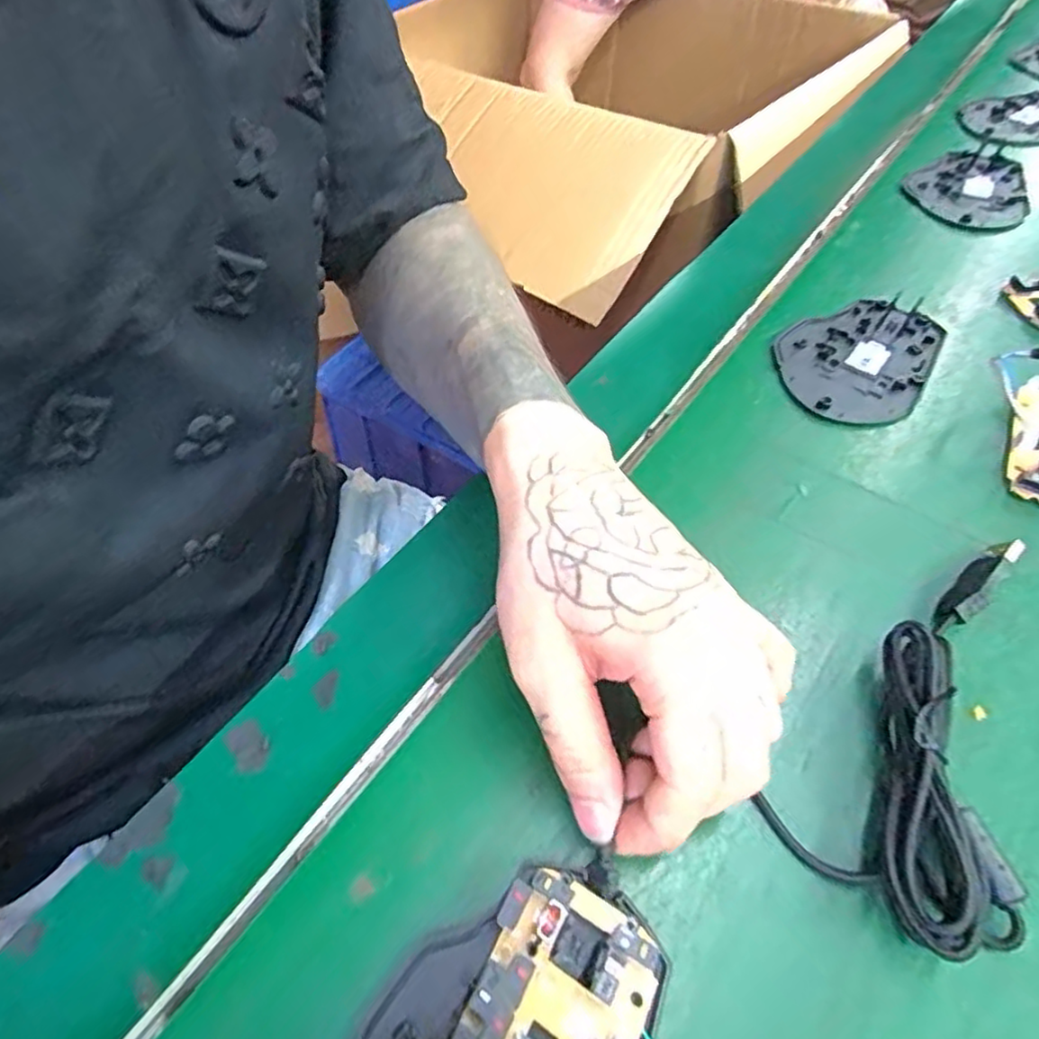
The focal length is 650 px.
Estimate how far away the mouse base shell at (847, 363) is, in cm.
36.1
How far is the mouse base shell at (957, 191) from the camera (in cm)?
46.8
